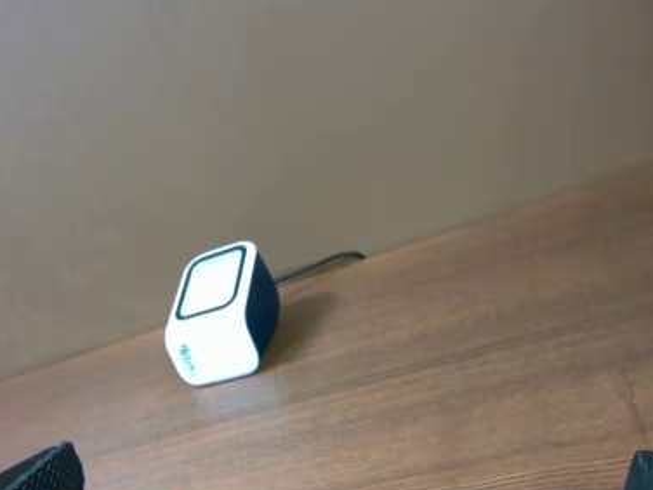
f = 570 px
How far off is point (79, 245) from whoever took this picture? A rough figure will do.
27 inches, roughly.
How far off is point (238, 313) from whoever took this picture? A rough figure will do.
20 inches, roughly.
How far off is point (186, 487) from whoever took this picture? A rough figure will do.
16 inches, roughly.
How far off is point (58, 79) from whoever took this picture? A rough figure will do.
24 inches, roughly.
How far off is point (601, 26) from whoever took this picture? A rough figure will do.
20 inches, roughly.
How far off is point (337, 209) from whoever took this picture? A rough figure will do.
25 inches, roughly.
